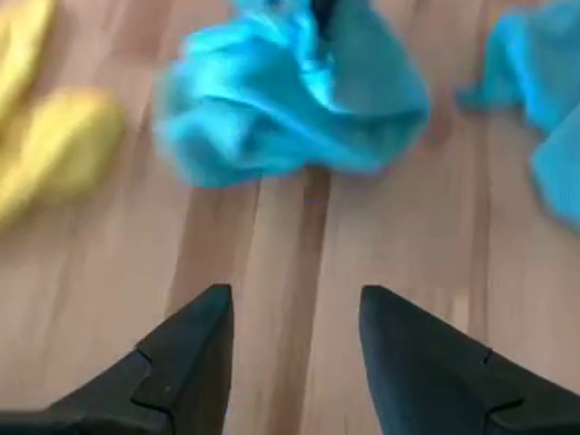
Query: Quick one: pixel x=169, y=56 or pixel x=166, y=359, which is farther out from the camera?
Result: In terms of distance to the camera, between pixel x=166, y=359 and pixel x=169, y=56 the larger belongs to pixel x=169, y=56.
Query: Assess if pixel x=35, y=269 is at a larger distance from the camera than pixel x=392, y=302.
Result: Yep.
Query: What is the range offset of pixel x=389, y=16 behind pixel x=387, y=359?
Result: Pixel x=389, y=16 is farther from the camera than pixel x=387, y=359 by 280 mm.
